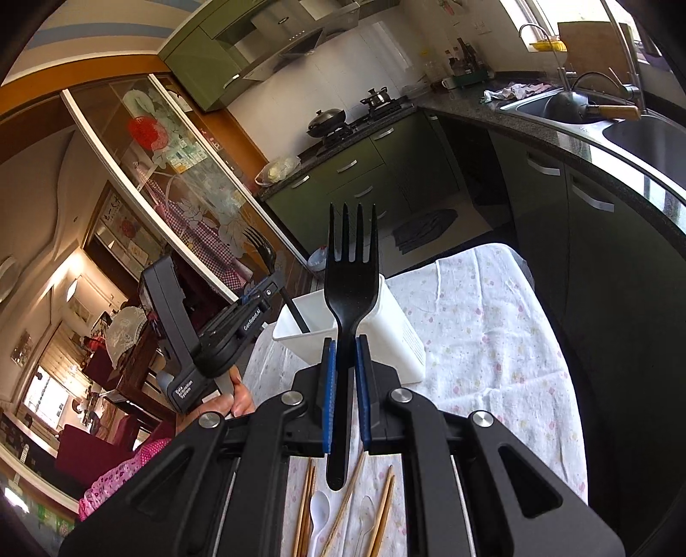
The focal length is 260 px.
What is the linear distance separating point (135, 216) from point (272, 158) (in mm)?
2089

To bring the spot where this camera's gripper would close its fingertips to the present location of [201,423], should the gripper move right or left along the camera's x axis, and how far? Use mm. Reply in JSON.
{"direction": "left", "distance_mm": 44}

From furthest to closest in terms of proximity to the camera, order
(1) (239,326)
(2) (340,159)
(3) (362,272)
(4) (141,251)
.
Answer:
(4) (141,251) > (2) (340,159) > (1) (239,326) > (3) (362,272)

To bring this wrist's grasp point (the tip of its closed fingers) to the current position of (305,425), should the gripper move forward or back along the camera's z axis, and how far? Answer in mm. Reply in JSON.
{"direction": "back", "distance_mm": 57}

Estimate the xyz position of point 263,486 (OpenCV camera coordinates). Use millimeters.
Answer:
(-18, 47, 46)

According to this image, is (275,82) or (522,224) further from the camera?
(275,82)

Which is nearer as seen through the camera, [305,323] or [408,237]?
[305,323]

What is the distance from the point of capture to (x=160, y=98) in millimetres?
1130

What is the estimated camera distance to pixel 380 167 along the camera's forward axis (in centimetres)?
166.8

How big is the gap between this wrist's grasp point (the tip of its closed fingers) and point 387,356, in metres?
0.169

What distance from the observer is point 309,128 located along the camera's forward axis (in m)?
1.682

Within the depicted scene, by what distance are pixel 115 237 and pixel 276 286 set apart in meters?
4.207

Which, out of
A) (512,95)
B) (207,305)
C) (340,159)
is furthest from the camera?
(207,305)

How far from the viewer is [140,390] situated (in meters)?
1.312

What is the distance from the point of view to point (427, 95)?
1455 millimetres

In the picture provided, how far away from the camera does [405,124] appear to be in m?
1.448

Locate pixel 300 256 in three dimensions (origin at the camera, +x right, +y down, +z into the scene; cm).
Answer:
(-31.8, -21.2, 206.4)

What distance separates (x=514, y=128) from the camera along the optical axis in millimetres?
496

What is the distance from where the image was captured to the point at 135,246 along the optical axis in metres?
2.937

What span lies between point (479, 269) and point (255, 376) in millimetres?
501

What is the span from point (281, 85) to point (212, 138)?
0.745m

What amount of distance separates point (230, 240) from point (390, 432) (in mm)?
1524

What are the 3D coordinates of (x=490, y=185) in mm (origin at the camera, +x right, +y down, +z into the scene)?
(677, -444, 1001)

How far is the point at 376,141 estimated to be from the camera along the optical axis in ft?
5.049

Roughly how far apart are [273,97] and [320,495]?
2.450m

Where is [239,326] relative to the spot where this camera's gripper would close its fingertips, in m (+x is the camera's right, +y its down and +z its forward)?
(-0.082, -0.002, 0.070)

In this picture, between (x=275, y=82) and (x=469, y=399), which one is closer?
(x=469, y=399)
